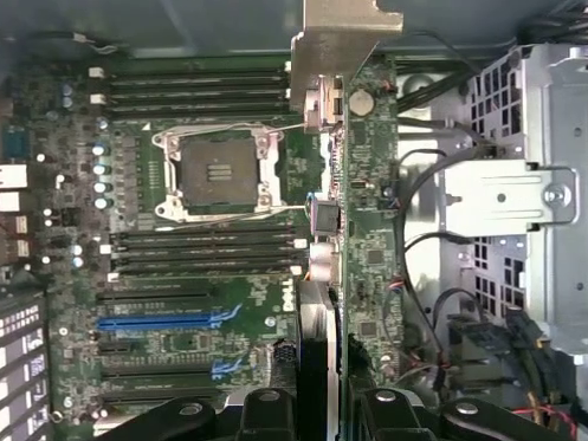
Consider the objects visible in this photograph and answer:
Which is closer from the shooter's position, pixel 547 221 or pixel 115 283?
pixel 547 221

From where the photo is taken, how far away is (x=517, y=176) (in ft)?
0.97

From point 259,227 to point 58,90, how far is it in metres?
0.19

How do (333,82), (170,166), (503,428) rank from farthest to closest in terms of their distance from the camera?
(170,166)
(333,82)
(503,428)

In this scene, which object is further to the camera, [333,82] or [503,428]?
[333,82]

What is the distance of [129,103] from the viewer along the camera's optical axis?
36.4cm

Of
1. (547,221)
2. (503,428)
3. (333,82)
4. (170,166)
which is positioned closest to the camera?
(503,428)

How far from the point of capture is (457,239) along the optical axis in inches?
14.98

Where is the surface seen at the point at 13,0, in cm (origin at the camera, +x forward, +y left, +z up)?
(24.3, 14.7, 11.5)

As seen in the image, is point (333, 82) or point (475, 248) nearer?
point (333, 82)

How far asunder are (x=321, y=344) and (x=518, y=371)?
22.4cm

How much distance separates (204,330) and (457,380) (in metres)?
0.19

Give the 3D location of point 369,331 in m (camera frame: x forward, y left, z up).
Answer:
(0.376, -0.061, -0.090)

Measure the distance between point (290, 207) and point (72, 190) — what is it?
6.80 inches

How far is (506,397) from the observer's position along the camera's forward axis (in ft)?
1.00

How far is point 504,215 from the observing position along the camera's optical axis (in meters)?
0.29

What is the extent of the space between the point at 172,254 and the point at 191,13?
0.18 metres

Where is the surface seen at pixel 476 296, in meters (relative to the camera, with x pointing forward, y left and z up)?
(0.382, -0.151, -0.063)

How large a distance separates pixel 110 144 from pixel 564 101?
32.7 cm

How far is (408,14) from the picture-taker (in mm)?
291

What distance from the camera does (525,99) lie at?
296 millimetres

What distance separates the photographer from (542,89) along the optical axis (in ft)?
0.97

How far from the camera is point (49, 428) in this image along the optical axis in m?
0.37
